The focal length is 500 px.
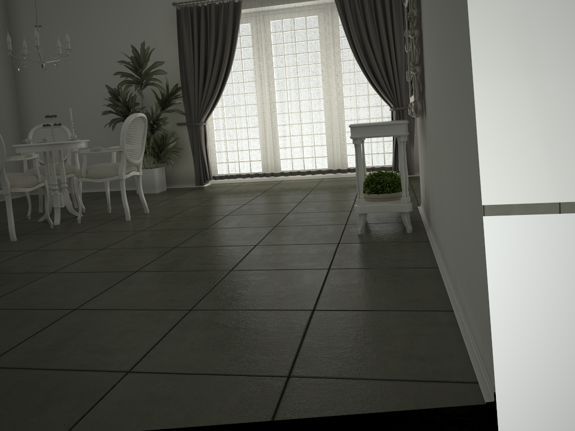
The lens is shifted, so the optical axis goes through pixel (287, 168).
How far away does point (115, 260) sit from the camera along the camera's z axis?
3376 millimetres

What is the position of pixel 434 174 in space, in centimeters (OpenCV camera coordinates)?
(89, 3, 300)

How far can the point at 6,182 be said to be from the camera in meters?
4.27

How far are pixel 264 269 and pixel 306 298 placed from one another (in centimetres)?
59

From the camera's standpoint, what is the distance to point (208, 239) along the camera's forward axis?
3804 millimetres

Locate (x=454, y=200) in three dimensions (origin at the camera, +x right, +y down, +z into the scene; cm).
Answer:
(71, 14, 211)

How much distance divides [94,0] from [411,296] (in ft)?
22.9

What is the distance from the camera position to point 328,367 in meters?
1.70

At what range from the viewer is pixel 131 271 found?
10.1 feet

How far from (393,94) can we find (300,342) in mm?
5051

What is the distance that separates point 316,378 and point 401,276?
3.62 ft

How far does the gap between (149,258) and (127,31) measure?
5.08m

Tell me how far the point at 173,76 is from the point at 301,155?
226cm

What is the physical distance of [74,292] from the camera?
2.75m

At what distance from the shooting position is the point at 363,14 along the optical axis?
6.54 m

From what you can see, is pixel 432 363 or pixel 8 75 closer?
pixel 432 363

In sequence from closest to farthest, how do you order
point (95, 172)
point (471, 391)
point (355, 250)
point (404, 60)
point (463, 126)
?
point (471, 391), point (463, 126), point (355, 250), point (95, 172), point (404, 60)

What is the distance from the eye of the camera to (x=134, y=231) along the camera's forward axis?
4.35m

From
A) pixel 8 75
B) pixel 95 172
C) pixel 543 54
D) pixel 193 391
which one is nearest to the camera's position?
pixel 193 391

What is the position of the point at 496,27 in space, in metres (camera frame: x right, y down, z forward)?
(1.77, -1.20, 4.21)

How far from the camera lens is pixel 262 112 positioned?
7063mm

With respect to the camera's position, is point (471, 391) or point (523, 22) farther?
point (523, 22)
